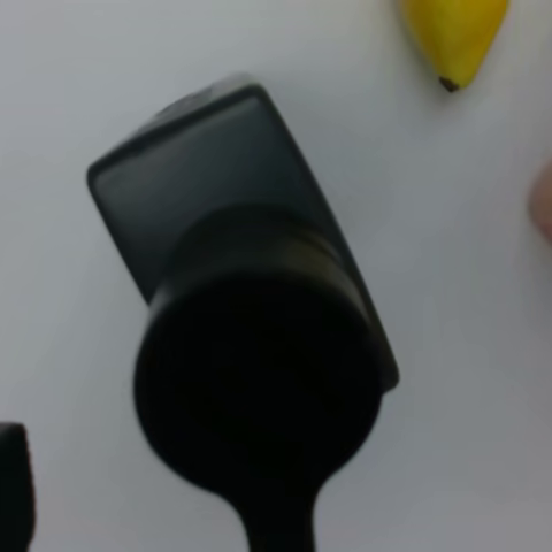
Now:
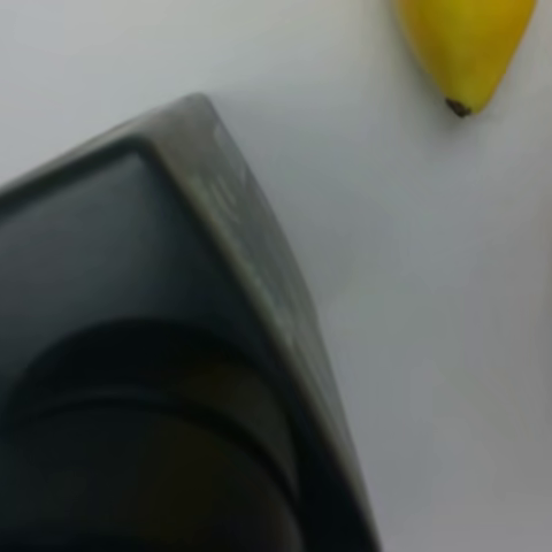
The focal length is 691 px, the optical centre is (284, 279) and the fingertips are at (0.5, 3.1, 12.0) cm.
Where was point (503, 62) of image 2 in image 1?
[484, 47]
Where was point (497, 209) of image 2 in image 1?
[479, 168]
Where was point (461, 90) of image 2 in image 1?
[452, 69]
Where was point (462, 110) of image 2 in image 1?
[452, 86]
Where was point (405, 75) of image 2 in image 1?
[406, 59]
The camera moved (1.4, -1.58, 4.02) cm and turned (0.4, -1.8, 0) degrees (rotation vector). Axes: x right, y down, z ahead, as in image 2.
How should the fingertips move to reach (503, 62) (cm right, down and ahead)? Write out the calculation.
Same point in image 1: (484, 47)
Lens distortion: small
Corrected for the turn = (484, 47) rotated by (-0.4, 1.8, 0) degrees = (507, 50)
Parallax in y = 50 - 62 = -12 px
Pixels from centre = 50 - 279 = -229 px
Depth = (focal length × move down - pixels from centre × move ahead) / parallax = (691 × (-1.58) - (-229) × 4.02) / (-12) = (-1091.78 - (-920.58)) / (-12) = -171.2 / (-12) = 14.3 cm
Right of the camera = (x - centre x) × depth / focal length = (503 - 284) × 14.3 / 691 = 4.5 cm
Down from the camera = (y - centre y) × depth / focal length = (62 - 279) × 14.3 / 691 = -4.5 cm
Offset = (right, down, depth) - fingertips = (4.5, -4.5, 14.3) - (0.5, 3.1, 12.0) = (4.0, -7.6, 2.3) cm
Would closing now pinch that exact spot? no
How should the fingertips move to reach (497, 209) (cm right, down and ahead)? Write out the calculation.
Same point in image 1: (479, 168)
Lens distortion: small
Corrected for the turn = (479, 168) rotated by (-0.4, 1.8, 0) degrees = (502, 172)
Parallax in y = 172 - 209 = -37 px
Pixels from centre = 172 - 279 = -107 px
Depth = (focal length × move down - pixels from centre × move ahead) / parallax = (691 × (-1.58) - (-107) × 4.02) / (-37) = (-1091.78 - (-430.14)) / (-37) = -661.64 / (-37) = 17.9 cm
Right of the camera = (x - centre x) × depth / focal length = (497 - 284) × 17.9 / 691 = 5.5 cm
Down from the camera = (y - centre y) × depth / focal length = (209 - 279) × 17.9 / 691 = -1.8 cm
Offset = (right, down, depth) - fingertips = (5.5, -1.8, 17.9) - (0.5, 3.1, 12.0) = (5.0, -4.9, 5.9) cm
Would closing now pinch that exact spot? no
